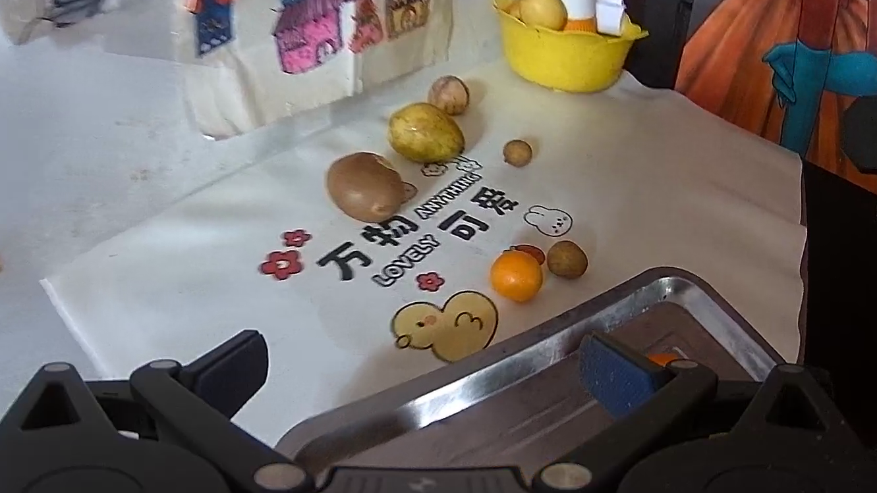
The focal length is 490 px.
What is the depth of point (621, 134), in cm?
54.0
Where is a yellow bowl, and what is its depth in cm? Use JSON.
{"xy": [577, 62], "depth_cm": 57.4}
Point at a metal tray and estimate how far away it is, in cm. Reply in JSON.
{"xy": [515, 403], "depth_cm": 24.7}
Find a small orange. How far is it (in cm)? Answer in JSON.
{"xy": [515, 276], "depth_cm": 31.2}
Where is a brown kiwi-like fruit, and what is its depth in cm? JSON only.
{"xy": [365, 186], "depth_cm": 35.9}
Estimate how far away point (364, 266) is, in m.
0.346
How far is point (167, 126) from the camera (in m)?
0.360
